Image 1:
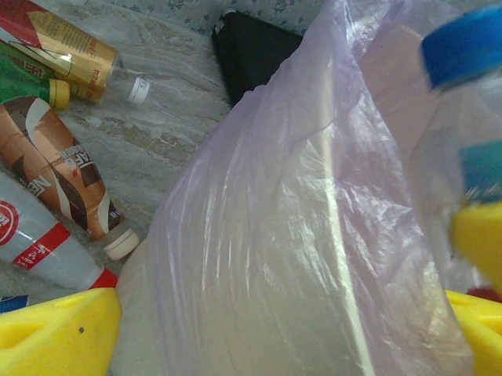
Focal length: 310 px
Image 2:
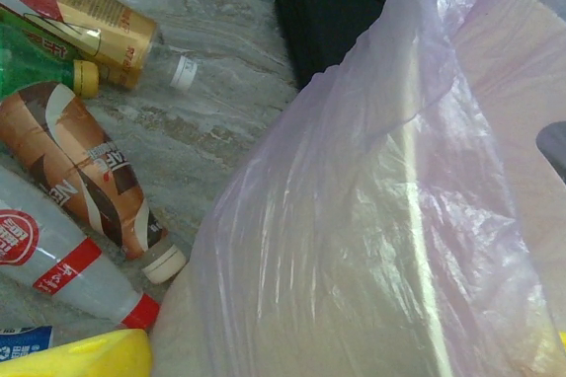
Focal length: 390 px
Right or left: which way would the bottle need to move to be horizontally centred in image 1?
Right.
